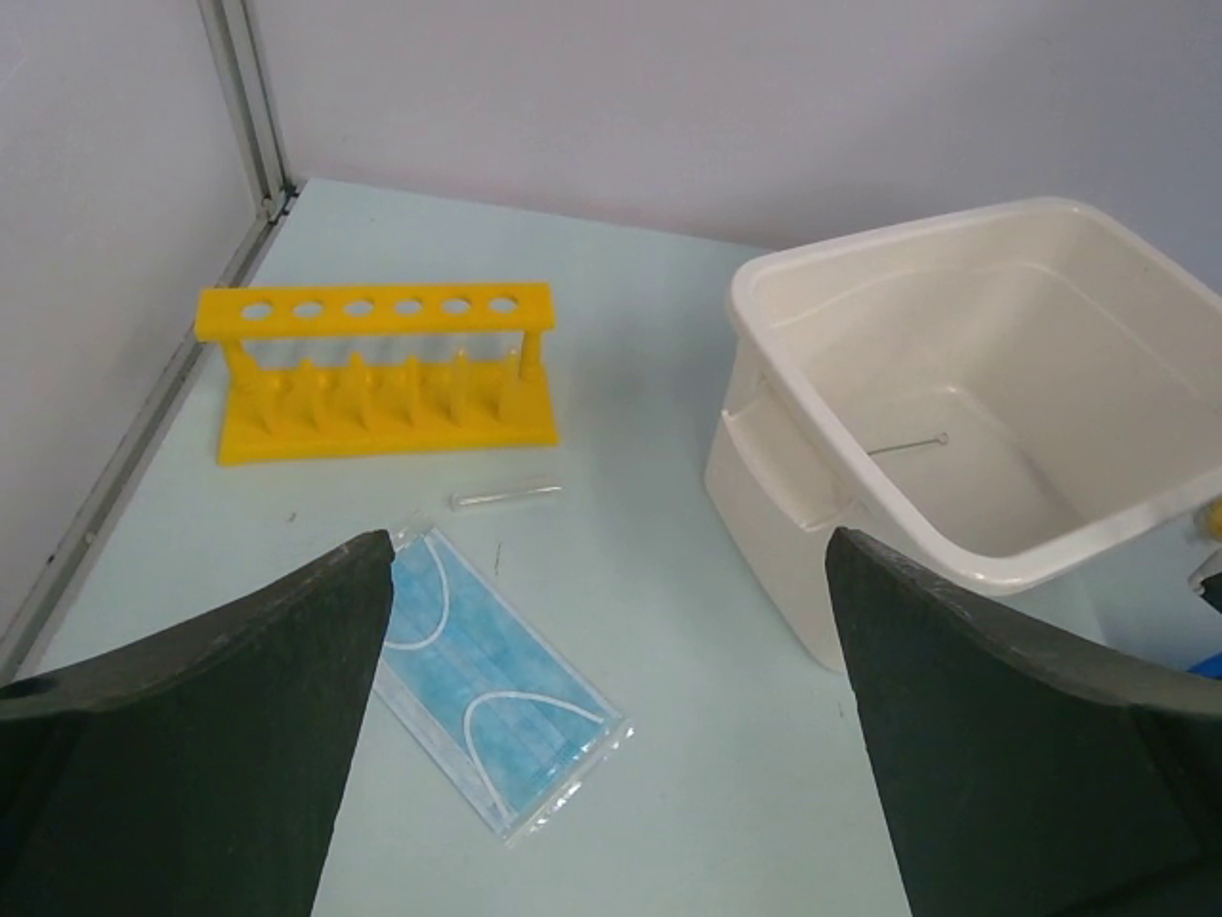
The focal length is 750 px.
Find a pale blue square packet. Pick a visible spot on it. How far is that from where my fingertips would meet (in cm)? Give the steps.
Where the fingertips would meet: pixel (608, 553), depth ~ 14.9 cm
Pale blue square packet: pixel (516, 726), depth ~ 43.2 cm
Ahead = object depth - fingertip depth = 43.2 - 14.9 = 28.3 cm
Right of the fingertips ~ -5.7 cm
Down from the fingertips ~ 13.5 cm
Straight-line distance = sqrt(ahead**2 + right**2 + down**2) = sqrt(28.3**2 + (-5.7)**2 + 13.5**2) = 31.9 cm
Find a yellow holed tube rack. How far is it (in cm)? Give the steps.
Position in the image: (461, 402)
Opposite edges: (231, 376), (542, 365)
Apparent size = sqrt((542 - 231)**2 + (376 - 365)**2) = 311 px
Physical size ~ 21.6 cm
Distance = focal length * physical size / apparent size = 750 * 21.6 / 311 = 52.1 cm
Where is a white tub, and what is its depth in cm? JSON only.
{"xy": [1024, 333], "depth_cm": 59.2}
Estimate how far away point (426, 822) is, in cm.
39.6
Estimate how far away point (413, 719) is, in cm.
42.7
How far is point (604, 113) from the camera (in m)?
0.650
